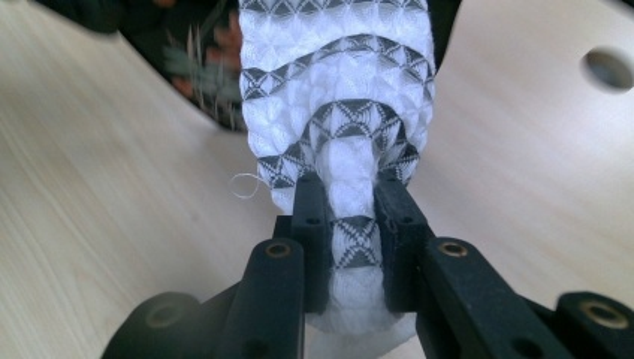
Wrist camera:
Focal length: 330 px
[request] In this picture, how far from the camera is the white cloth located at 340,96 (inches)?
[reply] 3.6in
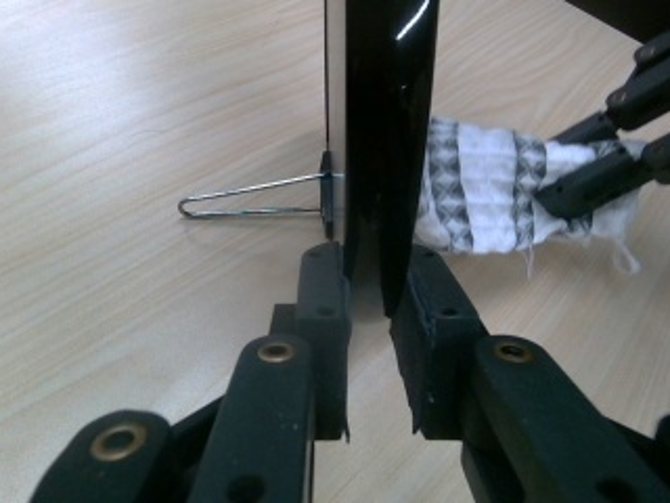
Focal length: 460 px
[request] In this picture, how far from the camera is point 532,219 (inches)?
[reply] 8.1in
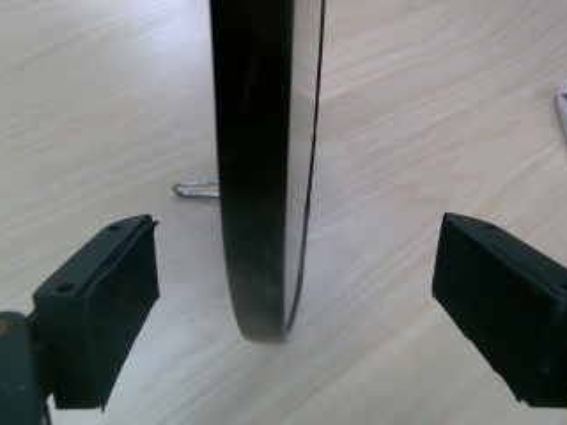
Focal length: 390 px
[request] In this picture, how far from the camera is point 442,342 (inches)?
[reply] 8.9in
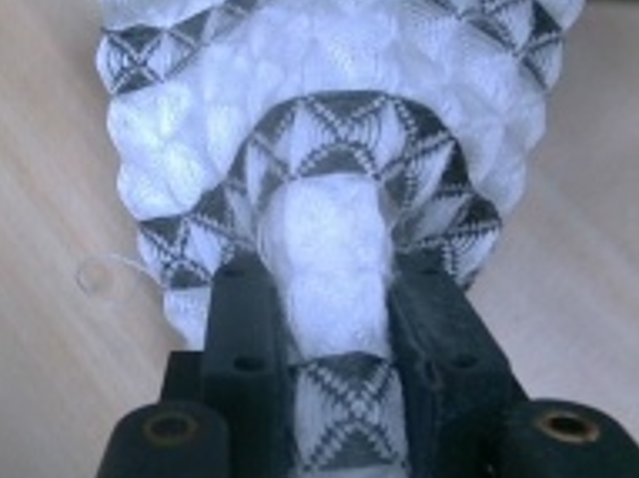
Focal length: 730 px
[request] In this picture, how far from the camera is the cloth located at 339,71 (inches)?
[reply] 3.7in
